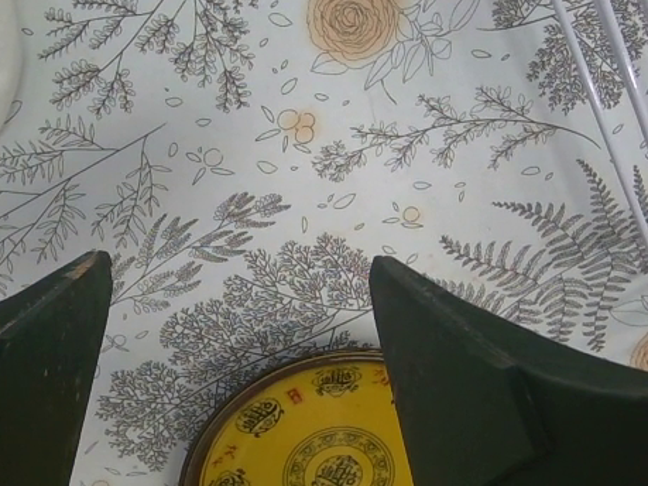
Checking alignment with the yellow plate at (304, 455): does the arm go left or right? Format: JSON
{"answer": "right"}

